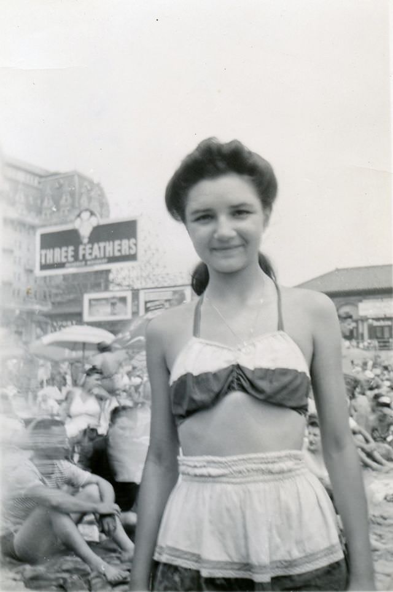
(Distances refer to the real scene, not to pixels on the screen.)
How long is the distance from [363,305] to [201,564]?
0.79m

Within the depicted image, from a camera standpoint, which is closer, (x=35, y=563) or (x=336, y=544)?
(x=336, y=544)

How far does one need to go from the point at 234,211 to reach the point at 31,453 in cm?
102

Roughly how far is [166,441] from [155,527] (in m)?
0.22

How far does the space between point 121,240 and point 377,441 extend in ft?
3.12

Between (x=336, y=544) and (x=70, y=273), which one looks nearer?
(x=336, y=544)

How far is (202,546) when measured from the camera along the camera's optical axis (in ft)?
4.37

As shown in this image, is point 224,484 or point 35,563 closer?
point 224,484

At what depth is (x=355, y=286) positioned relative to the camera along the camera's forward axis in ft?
5.11

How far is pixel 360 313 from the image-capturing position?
1560 millimetres

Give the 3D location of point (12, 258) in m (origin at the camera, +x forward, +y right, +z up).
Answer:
(1.85, -0.60, 0.12)

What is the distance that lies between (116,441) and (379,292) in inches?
35.1

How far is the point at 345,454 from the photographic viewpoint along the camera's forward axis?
4.60 ft

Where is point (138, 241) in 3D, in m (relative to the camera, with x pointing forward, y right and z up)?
(1.74, -0.18, 0.17)

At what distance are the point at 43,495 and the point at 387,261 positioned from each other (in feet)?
4.14

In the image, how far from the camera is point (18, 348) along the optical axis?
1.81m

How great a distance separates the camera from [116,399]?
1.73 m

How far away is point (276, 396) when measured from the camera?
133 cm

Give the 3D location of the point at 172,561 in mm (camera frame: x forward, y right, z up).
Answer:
(1378, -58, -649)

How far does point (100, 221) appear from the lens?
69.9 inches

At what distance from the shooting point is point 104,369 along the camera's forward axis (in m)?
1.75
